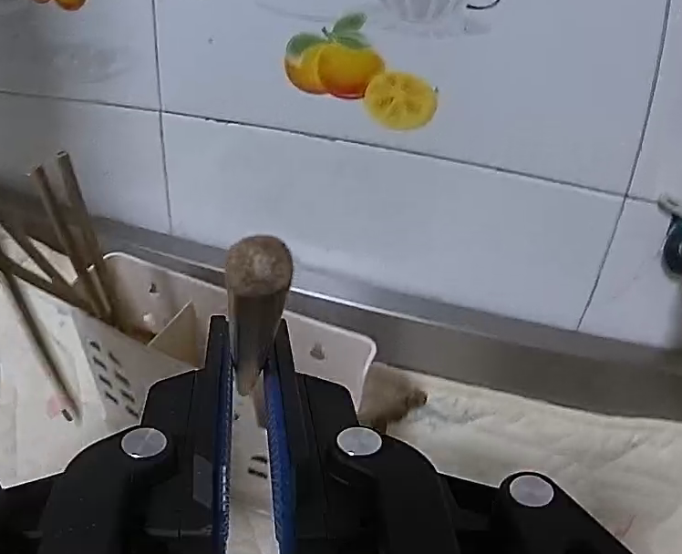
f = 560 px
In camera coordinates, the point at <544, 200> has a depth of 34.5 centimeters.
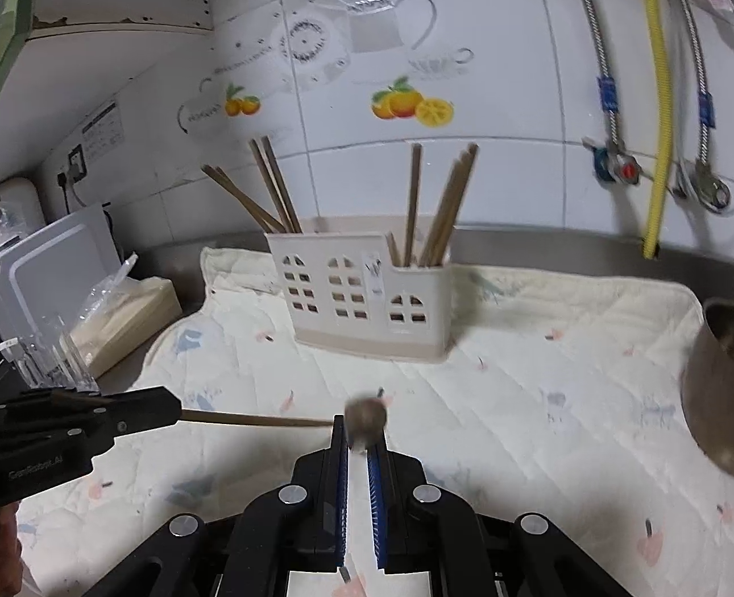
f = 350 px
In camera coordinates, the point at <369, 285> has a depth of 34.7 centimeters.
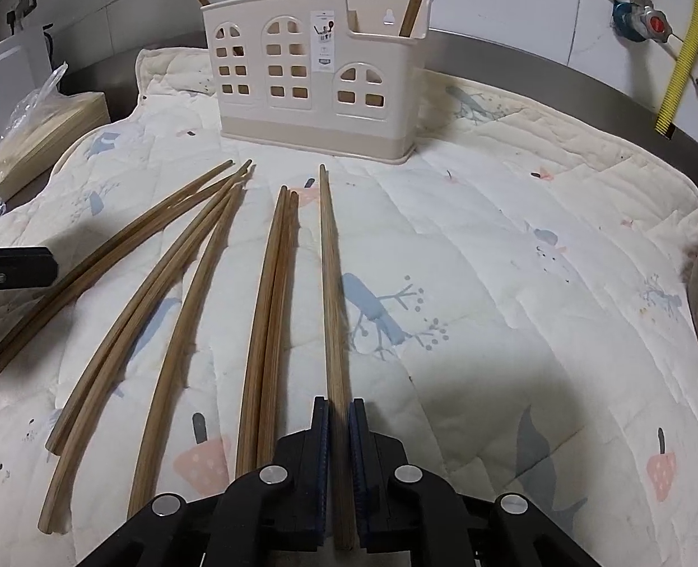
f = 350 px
In camera coordinates, the point at <489, 389> has a depth of 13.5 centimeters.
